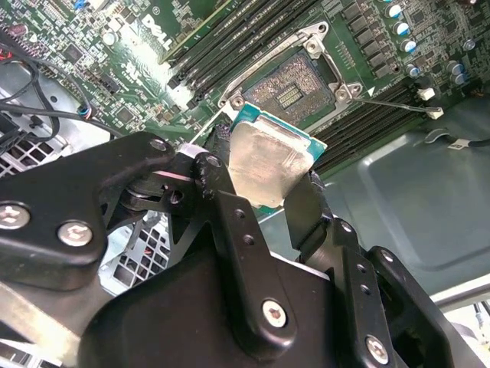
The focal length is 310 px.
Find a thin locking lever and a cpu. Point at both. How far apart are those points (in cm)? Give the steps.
Thin locking lever: at (394, 105), depth ≈ 24.8 cm
Cpu: at (267, 152), depth ≈ 14.2 cm
Difference in the image plane ≈ 12.3 cm
Depth difference = 24.8 − 14.2 = 10.6 cm
Straight-line distance = √(difference in the image plane² + depth difference²) = √(12.3² + 10.6²) = 16.2 cm
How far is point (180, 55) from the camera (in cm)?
22.5
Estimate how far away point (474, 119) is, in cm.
23.2
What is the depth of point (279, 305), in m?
0.065
